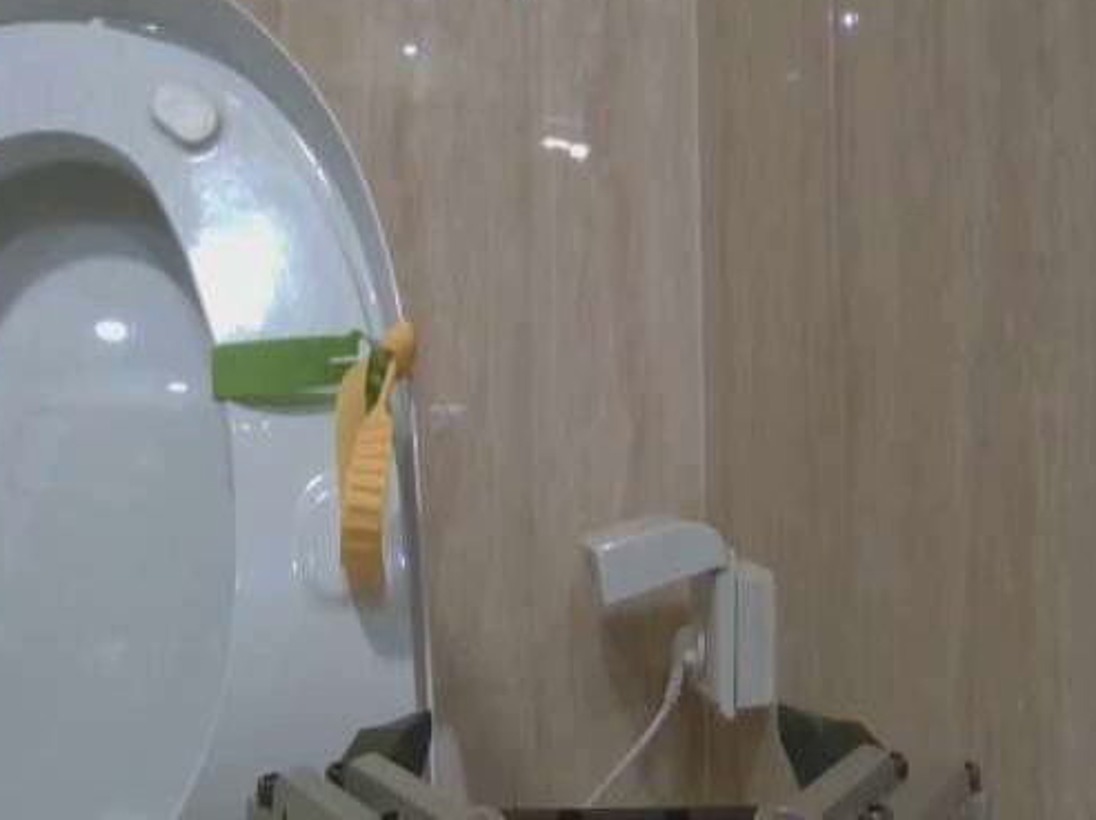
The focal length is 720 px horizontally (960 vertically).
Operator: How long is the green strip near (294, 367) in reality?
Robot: 2.7 in
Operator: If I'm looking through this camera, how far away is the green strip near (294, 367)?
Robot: 13.4 in
